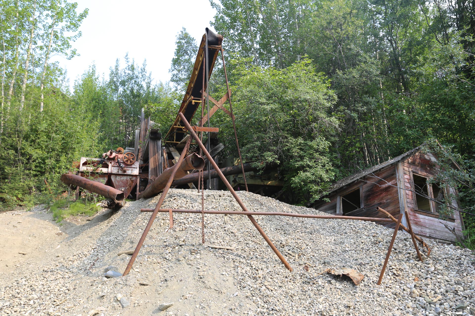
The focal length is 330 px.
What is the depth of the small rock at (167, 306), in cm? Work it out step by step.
Opposite edges: (158, 307), (173, 305)
True size ≈ 19.6 cm
Size in the image = √((173 − 158)² + (307 − 305)²) = 15 px
Distance = focal length × true size / size in the image = 330 × 19.6 / 15 = 431.2 cm
